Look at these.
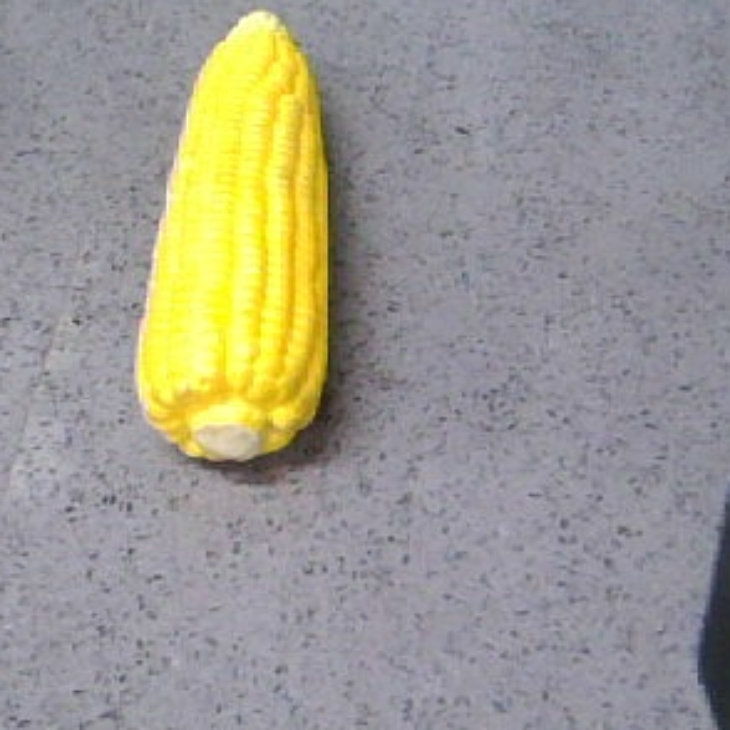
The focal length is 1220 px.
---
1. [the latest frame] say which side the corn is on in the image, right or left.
left
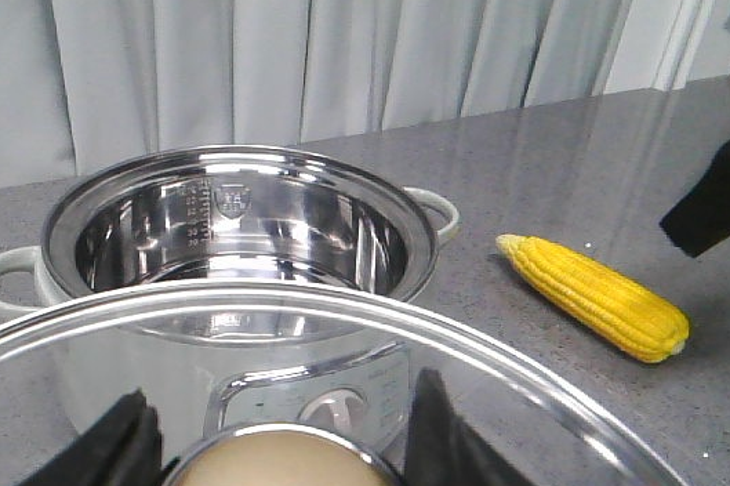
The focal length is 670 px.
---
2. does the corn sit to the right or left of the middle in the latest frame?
right
